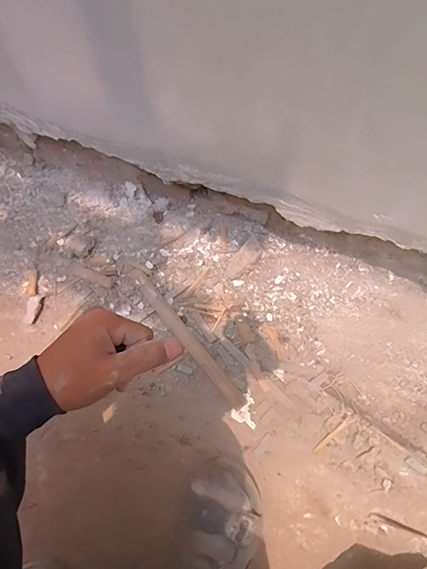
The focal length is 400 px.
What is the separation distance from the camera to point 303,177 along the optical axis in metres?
0.498

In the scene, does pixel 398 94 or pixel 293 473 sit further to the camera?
pixel 293 473

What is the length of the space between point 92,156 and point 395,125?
1.848 feet

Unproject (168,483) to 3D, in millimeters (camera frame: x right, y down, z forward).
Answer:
(-68, 303, 596)

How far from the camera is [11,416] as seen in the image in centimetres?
29.3

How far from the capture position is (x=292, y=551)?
21.81 inches

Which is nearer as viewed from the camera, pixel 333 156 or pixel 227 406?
pixel 333 156

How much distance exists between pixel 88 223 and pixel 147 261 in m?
0.148

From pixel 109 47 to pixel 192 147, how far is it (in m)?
0.153

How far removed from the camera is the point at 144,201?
0.763 m

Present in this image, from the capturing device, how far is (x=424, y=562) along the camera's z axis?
0.540 meters

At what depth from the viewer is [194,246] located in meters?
0.724

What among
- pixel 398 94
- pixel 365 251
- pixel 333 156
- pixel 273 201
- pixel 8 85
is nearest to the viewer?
pixel 398 94

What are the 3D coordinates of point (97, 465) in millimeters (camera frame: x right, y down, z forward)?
(-181, 282, 610)

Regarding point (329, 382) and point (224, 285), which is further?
point (224, 285)

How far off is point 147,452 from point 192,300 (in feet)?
0.826

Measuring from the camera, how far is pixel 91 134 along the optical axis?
0.614 metres

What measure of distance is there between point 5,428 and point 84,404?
2.29 inches

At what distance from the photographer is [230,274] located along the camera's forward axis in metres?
0.676

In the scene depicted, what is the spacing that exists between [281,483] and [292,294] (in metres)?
0.294

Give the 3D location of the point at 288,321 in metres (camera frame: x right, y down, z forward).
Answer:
(0.124, 0.061, 0.657)

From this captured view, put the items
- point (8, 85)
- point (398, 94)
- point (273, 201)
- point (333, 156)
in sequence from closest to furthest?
point (398, 94)
point (333, 156)
point (273, 201)
point (8, 85)

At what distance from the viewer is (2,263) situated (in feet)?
2.449
